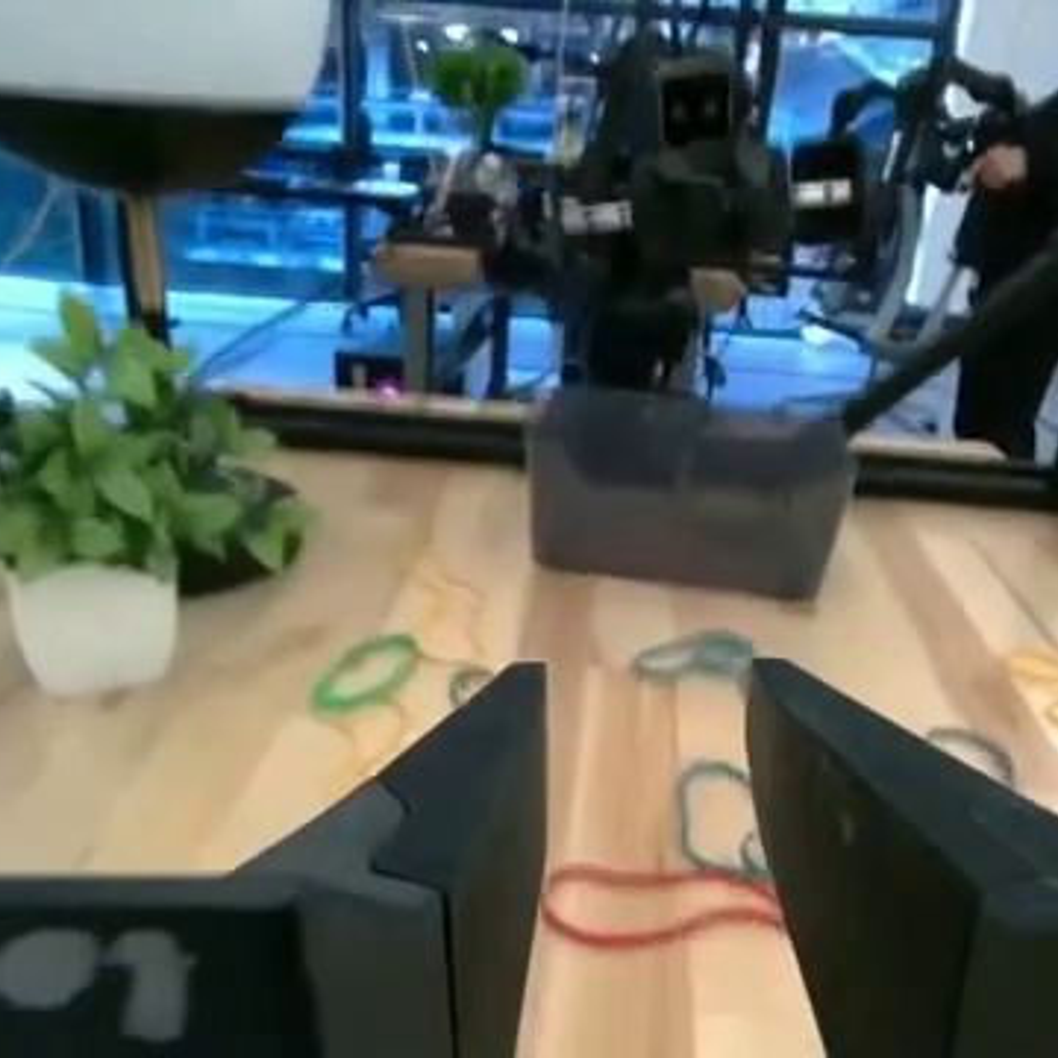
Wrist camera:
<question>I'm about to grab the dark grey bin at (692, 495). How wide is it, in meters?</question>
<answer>~0.108 meters</answer>
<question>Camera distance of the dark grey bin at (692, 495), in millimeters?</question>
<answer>~550 millimeters</answer>
